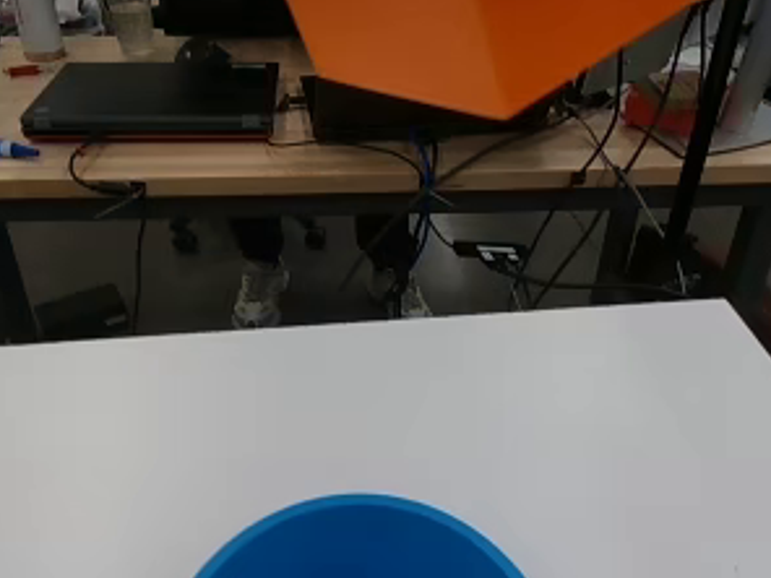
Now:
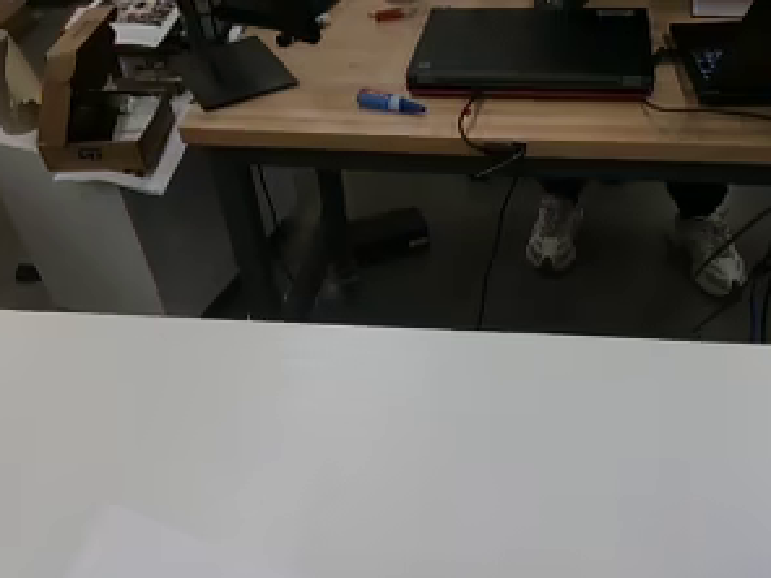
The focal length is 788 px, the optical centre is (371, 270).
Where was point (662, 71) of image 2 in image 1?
[289, 116]
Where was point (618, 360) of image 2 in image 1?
[138, 356]
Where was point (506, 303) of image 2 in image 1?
hidden
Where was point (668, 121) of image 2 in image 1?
[287, 157]
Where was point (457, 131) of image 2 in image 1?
[68, 172]
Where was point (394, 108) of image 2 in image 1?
[6, 153]
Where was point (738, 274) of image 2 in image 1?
hidden
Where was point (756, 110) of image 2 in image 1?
[366, 144]
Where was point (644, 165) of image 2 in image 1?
[268, 199]
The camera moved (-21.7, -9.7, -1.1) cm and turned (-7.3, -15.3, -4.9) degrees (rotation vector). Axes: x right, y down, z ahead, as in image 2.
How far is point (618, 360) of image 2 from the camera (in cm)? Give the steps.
Match in image 1: (138, 356)
Lens distortion: small
Without the rotation = (138, 356) rotated by (7.3, 15.3, 4.9) degrees = (354, 243)
Shift in x = 354 − 618 = -264 px
Pixels from centre = 354 − 371 = -17 px
Depth = (focal length × move right − pixels from centre × move ahead) / shift = (788 × (-21.7) − (-17) × (-1.1)) / (-264) = (-17099.6 − 18.7) / (-264) = -17118.3 / (-264) = 64.8 cm
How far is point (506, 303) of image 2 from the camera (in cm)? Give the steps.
Match in image 1: hidden, so can't triangulate
Depth ≈ 201.7 cm
